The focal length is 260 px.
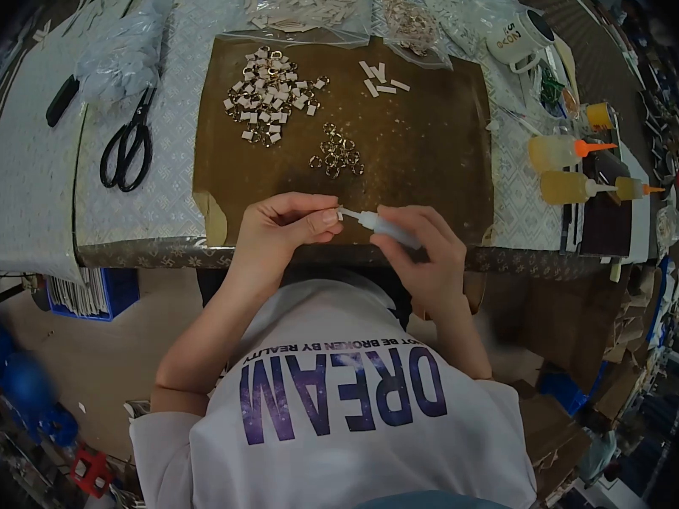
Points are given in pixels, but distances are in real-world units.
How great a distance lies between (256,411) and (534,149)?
0.60 m

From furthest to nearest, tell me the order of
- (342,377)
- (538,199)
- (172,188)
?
1. (538,199)
2. (172,188)
3. (342,377)

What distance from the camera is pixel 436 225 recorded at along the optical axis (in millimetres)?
232

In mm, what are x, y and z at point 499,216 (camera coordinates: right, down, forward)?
(267, -65, 377)

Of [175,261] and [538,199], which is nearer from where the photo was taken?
[175,261]

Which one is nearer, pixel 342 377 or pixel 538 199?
pixel 342 377

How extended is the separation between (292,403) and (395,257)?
0.16 metres

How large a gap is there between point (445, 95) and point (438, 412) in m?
0.43

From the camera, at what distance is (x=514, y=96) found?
366 mm

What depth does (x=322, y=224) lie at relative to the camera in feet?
0.81

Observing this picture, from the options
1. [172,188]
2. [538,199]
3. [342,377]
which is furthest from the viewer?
[538,199]

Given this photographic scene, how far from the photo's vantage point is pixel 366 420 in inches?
6.86

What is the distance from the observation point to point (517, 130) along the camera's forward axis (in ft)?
1.24

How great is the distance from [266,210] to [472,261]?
0.33m

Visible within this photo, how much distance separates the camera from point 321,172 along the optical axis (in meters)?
0.32

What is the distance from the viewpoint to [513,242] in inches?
15.44

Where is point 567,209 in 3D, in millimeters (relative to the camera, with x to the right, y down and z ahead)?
(517, -107, 419)

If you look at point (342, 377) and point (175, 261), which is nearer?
point (342, 377)

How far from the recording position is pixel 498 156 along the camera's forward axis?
14.64 inches

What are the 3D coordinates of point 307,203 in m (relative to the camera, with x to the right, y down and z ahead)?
(-0.030, -0.049, 0.248)

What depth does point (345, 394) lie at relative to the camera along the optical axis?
0.607ft

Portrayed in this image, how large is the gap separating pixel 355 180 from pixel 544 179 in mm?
402

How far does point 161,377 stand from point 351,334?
25.0cm
